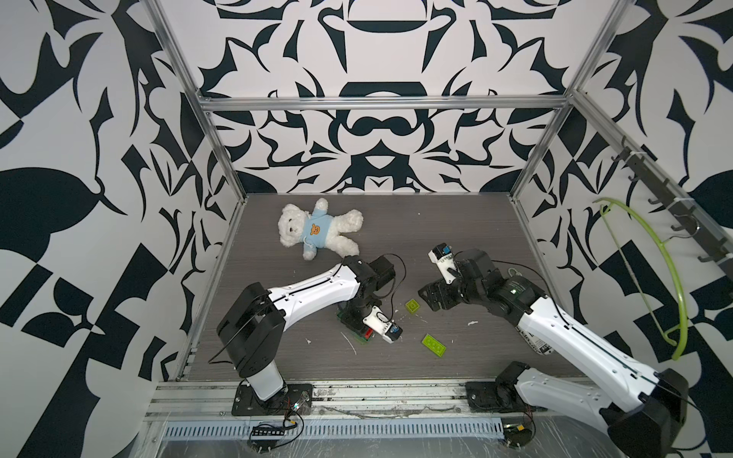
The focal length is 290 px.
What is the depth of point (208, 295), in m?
0.993
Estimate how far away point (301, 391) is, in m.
0.759
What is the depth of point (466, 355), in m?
0.834
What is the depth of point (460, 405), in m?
0.750
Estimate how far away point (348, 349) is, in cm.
84.0
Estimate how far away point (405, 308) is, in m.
0.915
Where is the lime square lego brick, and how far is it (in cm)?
(412, 305), 90.2 cm
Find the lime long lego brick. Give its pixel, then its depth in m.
(432, 344), 0.842 m
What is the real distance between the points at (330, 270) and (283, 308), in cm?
13.5
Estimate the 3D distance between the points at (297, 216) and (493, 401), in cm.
80.2
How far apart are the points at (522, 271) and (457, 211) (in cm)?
35.2
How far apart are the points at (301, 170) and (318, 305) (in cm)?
77.4
